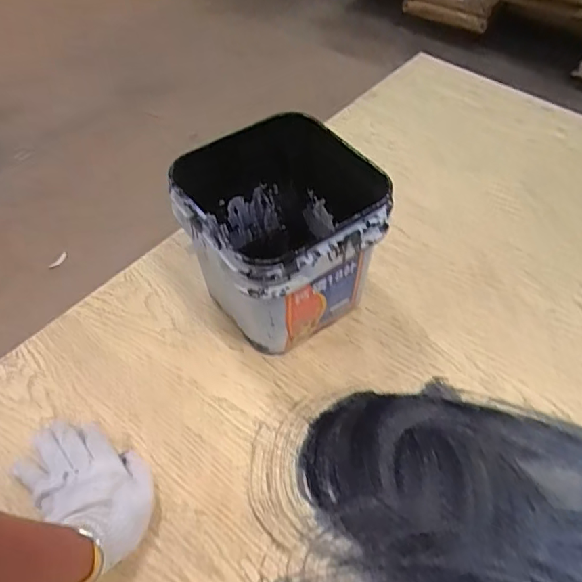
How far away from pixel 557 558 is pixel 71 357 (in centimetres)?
60.6

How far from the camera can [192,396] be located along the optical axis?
638 millimetres

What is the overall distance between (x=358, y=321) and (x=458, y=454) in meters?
0.21

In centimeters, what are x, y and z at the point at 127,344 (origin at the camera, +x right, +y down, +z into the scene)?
(-21.7, 7.2, 68.9)

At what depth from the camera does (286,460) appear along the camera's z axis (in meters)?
0.59

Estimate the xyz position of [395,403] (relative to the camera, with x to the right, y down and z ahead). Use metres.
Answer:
(0.127, 0.136, 0.631)

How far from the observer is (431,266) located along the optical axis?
2.489ft

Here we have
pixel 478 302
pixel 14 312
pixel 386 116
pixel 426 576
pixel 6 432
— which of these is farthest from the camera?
pixel 14 312

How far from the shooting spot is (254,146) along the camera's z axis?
65.9cm

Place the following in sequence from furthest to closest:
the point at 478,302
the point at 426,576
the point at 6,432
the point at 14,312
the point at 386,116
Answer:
the point at 14,312
the point at 386,116
the point at 478,302
the point at 6,432
the point at 426,576

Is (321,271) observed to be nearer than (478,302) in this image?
Yes

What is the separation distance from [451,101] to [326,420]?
71.3 centimetres

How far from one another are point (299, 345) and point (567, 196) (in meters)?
0.51

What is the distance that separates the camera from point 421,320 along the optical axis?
0.70 metres

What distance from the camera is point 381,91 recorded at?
3.483ft

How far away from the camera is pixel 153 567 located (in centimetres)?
53.0

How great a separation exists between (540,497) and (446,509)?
0.331 ft

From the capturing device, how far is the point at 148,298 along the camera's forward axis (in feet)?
2.42

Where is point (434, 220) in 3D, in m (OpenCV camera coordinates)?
(0.226, -0.111, 0.819)

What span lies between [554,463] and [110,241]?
1.55 metres

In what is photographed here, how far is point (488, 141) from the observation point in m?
0.94

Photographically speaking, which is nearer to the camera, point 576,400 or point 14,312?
point 576,400

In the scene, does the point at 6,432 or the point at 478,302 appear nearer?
the point at 6,432
